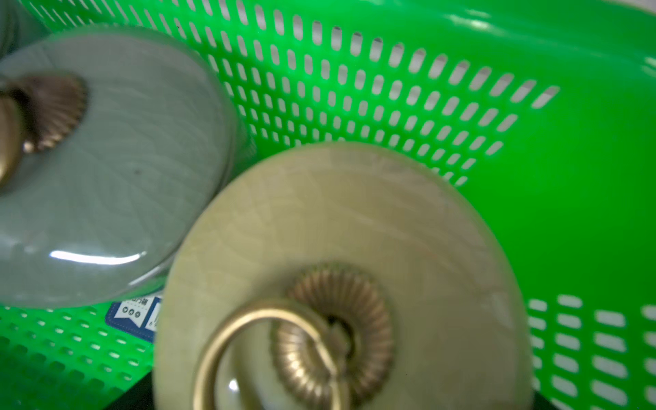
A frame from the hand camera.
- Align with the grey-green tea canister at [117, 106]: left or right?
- left
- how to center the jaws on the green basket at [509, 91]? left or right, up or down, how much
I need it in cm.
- right by 6.1cm, then up by 8.5cm
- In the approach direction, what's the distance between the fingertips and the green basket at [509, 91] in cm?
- 2.4cm
